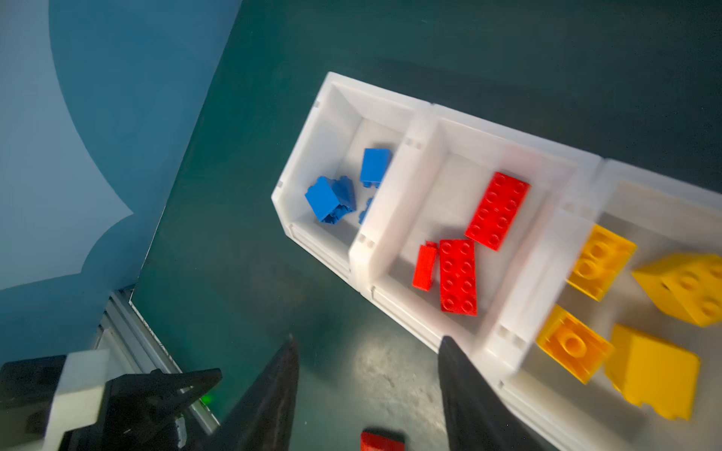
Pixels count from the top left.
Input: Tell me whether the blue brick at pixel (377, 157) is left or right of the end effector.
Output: Right!
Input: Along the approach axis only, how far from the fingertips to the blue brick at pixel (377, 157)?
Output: I'd say 23.0 cm.
